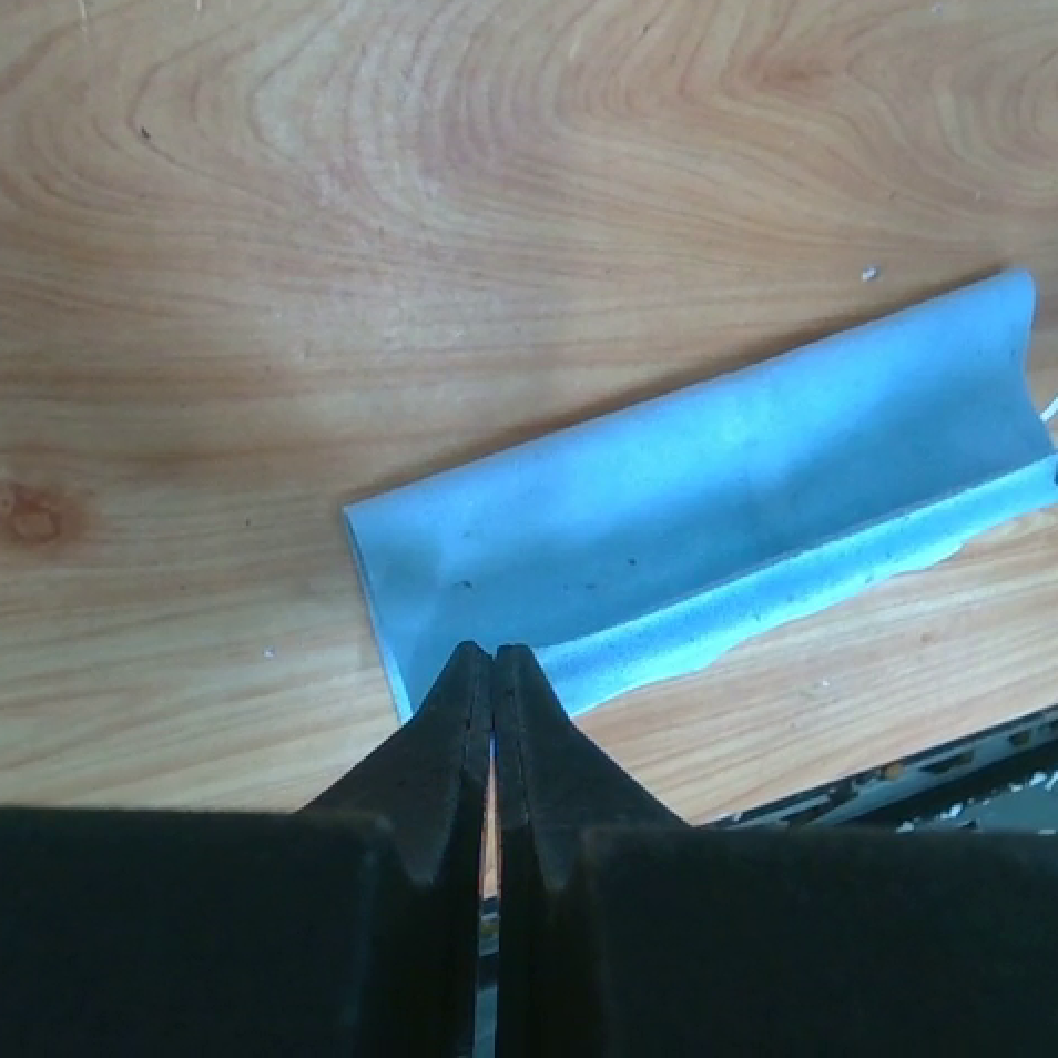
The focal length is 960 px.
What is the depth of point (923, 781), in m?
0.289
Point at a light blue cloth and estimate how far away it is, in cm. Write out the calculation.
Pixel: (706, 513)
Edges: (378, 639), (1031, 408)
Size in pixels = sqrt((1031 - 378)**2 + (639 - 408)**2) = 693 px
Real size ~ 13.1 cm
Depth = focal length * real size / size in pixels = 960 * 13.1 / 693 = 18.1 cm
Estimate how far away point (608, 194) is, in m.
0.141
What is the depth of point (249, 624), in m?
0.153
